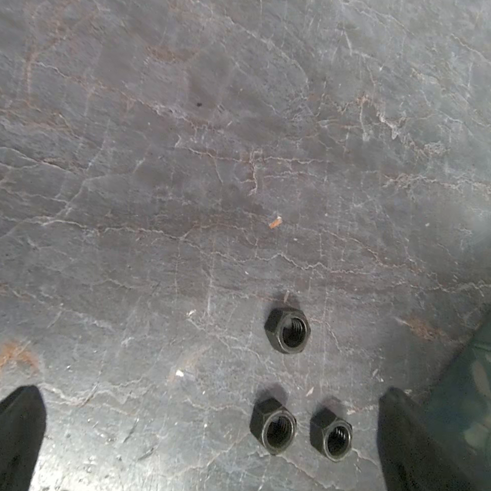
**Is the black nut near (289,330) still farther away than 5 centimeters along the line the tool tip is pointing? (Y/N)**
Y.

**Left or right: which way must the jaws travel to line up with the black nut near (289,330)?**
Right for the black nut near (289,330).

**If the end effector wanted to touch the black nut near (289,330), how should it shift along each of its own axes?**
It's 4.7 centimeters to the right, 4.8 centimeters down and 7.8 centimeters forward in the gripper's frame.

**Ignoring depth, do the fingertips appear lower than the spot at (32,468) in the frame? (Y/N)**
N.

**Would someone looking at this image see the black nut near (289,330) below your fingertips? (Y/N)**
N.

